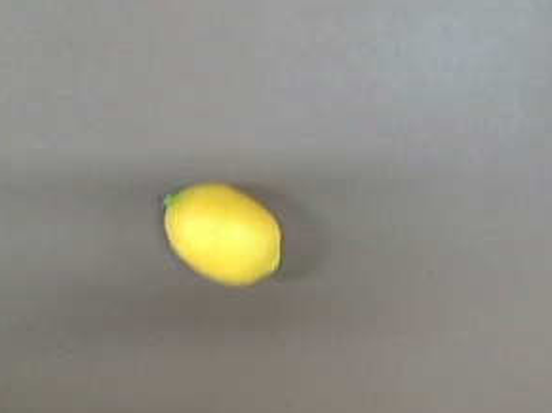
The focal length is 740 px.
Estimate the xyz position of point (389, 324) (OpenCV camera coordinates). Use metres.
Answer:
(0.087, 0.090, 0.558)

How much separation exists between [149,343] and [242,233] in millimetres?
137

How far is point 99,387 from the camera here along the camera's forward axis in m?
0.590

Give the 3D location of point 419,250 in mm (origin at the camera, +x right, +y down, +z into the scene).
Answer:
(108, 33, 546)

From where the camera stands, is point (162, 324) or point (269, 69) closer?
point (269, 69)

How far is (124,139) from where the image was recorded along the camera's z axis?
557mm

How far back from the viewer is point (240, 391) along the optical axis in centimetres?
57.9

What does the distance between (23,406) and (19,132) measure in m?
0.218

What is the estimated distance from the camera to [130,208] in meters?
0.565

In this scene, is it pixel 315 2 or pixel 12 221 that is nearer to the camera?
pixel 315 2

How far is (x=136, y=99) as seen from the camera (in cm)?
55.1

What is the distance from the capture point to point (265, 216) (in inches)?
20.55

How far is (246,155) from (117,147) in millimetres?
97

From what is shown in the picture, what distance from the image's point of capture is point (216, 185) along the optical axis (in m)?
0.539

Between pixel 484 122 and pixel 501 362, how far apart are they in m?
0.183

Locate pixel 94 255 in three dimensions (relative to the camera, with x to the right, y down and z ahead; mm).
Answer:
(-138, 38, 574)

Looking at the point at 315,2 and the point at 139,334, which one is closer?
the point at 315,2

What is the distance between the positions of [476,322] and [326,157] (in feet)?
0.555

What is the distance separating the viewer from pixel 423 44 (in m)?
0.522

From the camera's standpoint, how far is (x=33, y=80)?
556 mm

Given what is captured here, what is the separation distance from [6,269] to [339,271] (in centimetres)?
25.7
